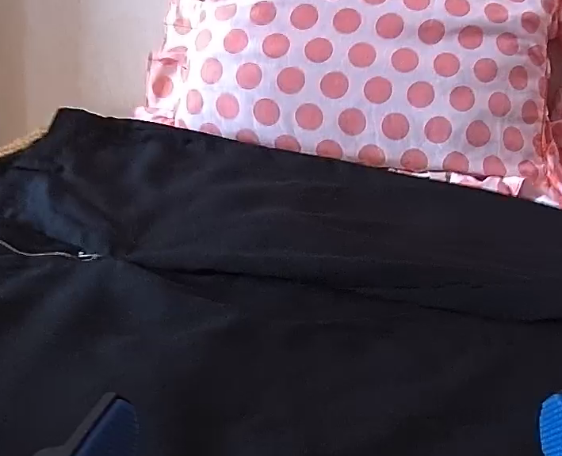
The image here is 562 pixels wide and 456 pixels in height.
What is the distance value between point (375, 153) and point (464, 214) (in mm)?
148

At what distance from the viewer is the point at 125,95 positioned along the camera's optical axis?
676 mm

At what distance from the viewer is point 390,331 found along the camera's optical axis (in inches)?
9.97

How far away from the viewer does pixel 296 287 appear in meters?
0.281

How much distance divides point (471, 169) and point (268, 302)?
1.077ft

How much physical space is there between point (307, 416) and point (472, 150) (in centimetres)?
38.8

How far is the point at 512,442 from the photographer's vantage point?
0.183m

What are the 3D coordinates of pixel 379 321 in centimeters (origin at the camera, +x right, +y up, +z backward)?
(5.4, -5.2, -26.0)

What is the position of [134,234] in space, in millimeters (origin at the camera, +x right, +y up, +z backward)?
(-100, -4, -319)

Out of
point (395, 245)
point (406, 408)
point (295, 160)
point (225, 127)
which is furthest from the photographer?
point (225, 127)

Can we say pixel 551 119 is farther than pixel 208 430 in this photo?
Yes

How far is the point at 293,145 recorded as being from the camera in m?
0.518

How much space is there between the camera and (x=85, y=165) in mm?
429

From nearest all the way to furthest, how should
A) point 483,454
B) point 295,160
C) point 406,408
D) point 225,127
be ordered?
point 483,454
point 406,408
point 295,160
point 225,127

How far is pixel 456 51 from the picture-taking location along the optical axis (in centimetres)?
47.5

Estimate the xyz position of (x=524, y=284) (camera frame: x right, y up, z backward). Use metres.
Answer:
(0.154, -0.035, -0.279)

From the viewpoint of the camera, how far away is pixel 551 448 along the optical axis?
0.305 feet

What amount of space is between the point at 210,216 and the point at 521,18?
0.405m

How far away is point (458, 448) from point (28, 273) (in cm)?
25.8

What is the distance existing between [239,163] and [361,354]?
0.877 ft

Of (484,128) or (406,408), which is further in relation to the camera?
(484,128)

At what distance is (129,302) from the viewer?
0.832 ft

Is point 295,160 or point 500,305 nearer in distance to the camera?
point 500,305
